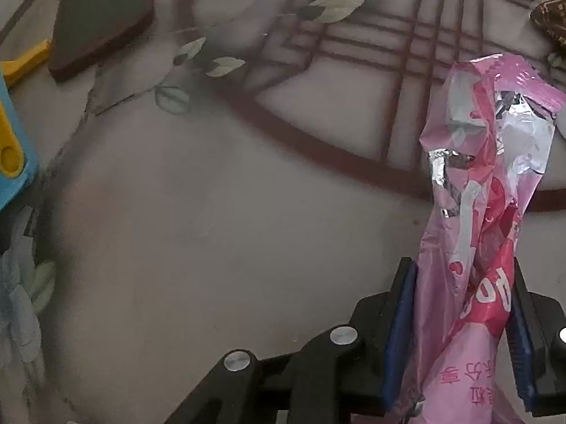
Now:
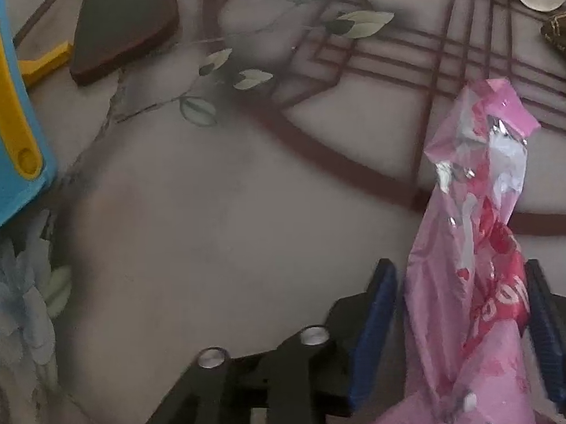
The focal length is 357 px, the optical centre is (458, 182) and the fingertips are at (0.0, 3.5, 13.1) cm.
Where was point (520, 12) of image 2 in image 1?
out of view
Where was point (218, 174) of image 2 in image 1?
[193, 161]
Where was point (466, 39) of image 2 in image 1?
[437, 21]
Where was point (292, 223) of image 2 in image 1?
[266, 208]
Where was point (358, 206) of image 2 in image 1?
[330, 187]
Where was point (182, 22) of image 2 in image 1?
[157, 14]
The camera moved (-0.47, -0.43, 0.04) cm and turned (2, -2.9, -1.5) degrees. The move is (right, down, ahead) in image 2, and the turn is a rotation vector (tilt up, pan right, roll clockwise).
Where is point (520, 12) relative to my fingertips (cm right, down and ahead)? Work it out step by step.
Same point in image 1: out of view, so can't triangulate
Depth by eye ≈ 24.2 cm
Right of the camera ≈ 4.6 cm
Down from the camera ≈ -12.7 cm
Offset = (right, down, depth) - fingertips = (4.6, -12.7, 24.2) - (0.0, 3.5, 13.1) = (4.6, -16.2, 11.1) cm
Between the fingers? no
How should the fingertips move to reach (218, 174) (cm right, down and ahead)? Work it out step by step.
Same point in image 1: (193, 161)
Lens distortion: too large to triangulate
Depth by eye ≈ 12.3 cm
Right of the camera ≈ -9.9 cm
Down from the camera ≈ -0.3 cm
Offset = (right, down, depth) - fingertips = (-9.9, -0.3, 12.3) - (0.0, 3.5, 13.1) = (-9.9, -3.8, -0.8) cm
Between the fingers? no
